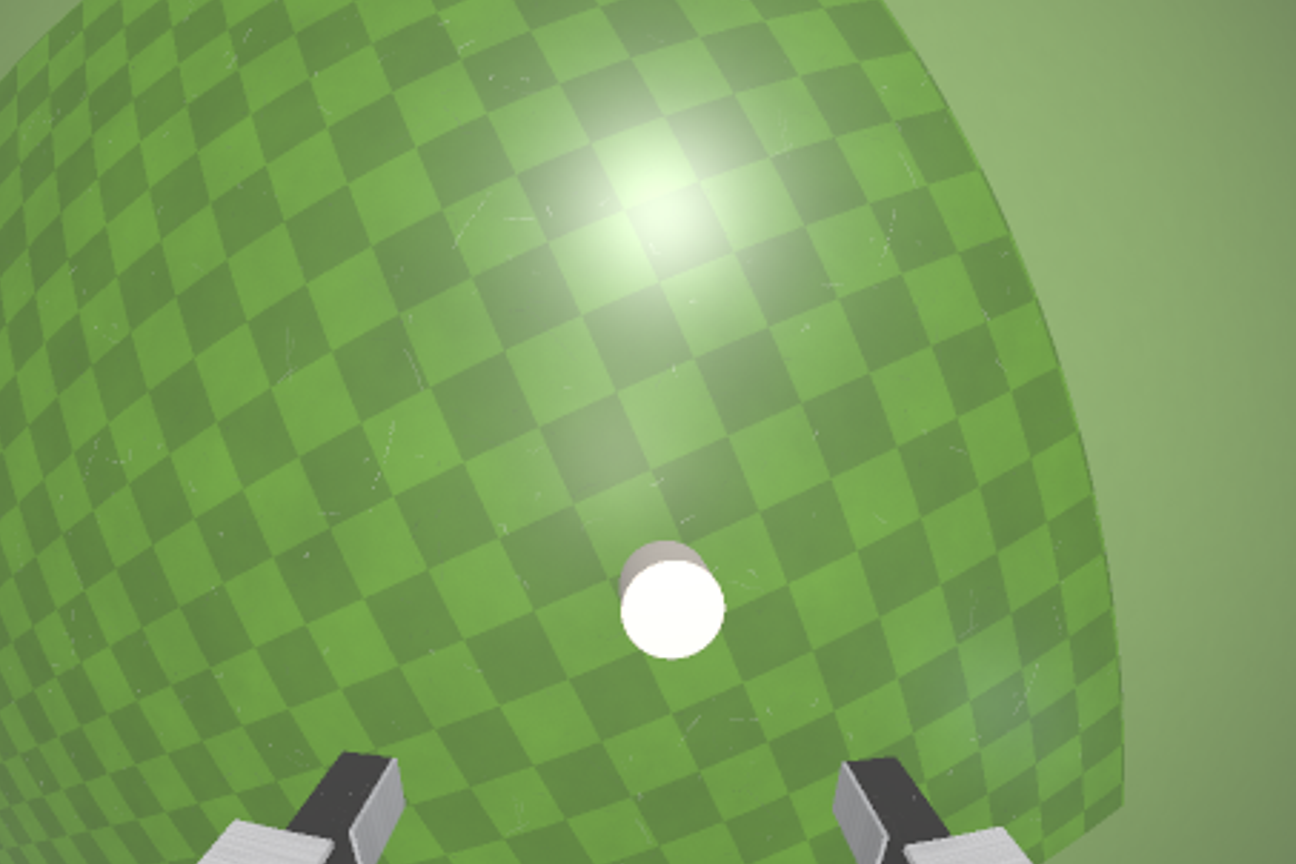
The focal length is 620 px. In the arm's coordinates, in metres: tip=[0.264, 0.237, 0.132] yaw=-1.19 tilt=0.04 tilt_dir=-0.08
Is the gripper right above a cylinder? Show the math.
Cylinder: pixel (670, 599)
Going straight down, the gripper lands at: (613, 619)
Error right in the image ≈ 0.021 m
Error up in the image ≈ 0.021 m
Image right, in the arm's axes = (cos(yaw), sin(yaw)) = (cos(-1.19), sin(-1.19)) = (0.372, -0.928)
Image up, in the arm's axes = (-sin(yaw), cos(yaw)) = (0.928, 0.372)
Move = error right × image right + error up × image up = 0.021 × (0.372, -0.928) + 0.021 × (0.928, 0.372) = (0.027, -0.012) m
Target = tip + move = (0.264, 0.237) + (0.027, -0.012) = (0.291, 0.225) m
Distance to move = √(0.027² + (-0.012)²) = 0.030 m
Lined up (within 0.02 m)? 0.030 ≥ 0.02, so no
